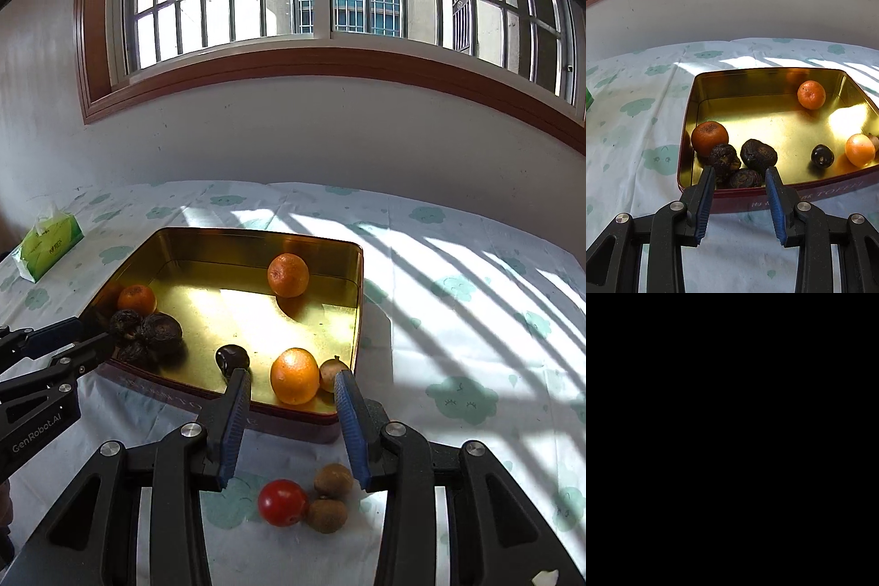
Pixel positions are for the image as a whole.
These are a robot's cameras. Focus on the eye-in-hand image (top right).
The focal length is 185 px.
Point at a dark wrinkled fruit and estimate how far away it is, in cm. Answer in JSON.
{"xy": [724, 157], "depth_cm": 16.9}
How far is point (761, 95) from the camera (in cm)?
28.6
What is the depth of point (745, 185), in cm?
15.9
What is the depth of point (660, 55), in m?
0.424
